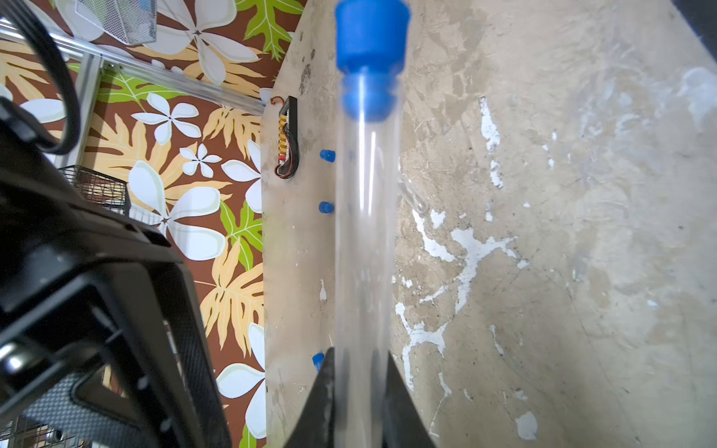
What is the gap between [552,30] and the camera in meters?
0.158

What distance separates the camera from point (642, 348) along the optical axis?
11.9cm

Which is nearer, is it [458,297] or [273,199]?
[458,297]

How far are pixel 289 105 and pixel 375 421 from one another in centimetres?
54.6

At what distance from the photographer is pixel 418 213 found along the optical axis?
0.780 ft

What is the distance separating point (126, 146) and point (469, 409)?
0.810 meters

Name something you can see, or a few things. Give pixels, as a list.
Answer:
- tube (365, 232)

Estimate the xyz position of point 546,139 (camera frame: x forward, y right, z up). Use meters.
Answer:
(0.157, 0.118, 0.048)

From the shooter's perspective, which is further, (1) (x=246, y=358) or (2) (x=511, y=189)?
(1) (x=246, y=358)

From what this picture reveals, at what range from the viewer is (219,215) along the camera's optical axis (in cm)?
65.9

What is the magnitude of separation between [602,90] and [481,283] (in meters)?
0.127

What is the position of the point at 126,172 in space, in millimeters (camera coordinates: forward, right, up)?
(579, -533, 105)

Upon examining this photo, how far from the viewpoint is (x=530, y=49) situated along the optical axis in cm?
16.8

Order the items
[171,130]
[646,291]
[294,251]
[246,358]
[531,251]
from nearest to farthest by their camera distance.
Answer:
[646,291], [531,251], [294,251], [246,358], [171,130]

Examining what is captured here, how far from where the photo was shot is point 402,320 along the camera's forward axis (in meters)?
0.244

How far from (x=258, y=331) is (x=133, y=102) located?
628 millimetres

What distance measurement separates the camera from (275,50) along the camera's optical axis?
0.680 m

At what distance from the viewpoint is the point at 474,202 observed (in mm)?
193
